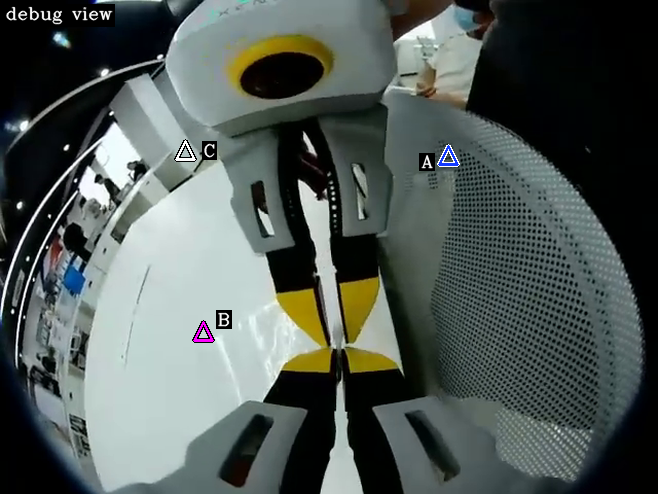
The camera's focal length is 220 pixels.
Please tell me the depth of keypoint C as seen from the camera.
The depth is 329.5 centimeters.
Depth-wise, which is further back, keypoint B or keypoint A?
keypoint B
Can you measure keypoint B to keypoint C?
462.1 centimeters
